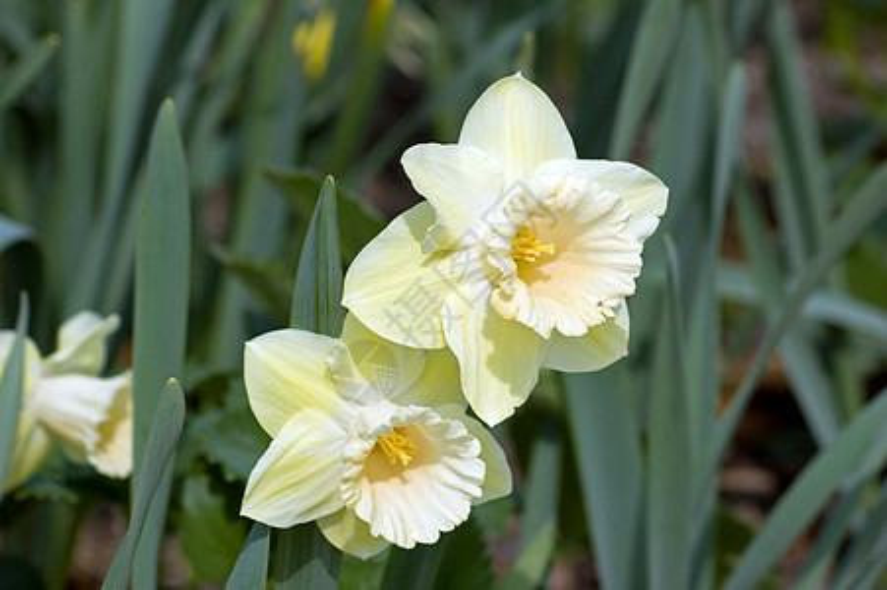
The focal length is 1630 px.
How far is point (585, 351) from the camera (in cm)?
47.0
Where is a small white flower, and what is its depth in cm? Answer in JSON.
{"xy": [364, 439], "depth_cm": 44.2}
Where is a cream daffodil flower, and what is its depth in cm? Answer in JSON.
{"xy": [512, 250], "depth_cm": 45.2}
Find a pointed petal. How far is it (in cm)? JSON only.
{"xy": [404, 282], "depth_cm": 45.1}
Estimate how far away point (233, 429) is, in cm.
57.1
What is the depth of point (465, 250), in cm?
45.5
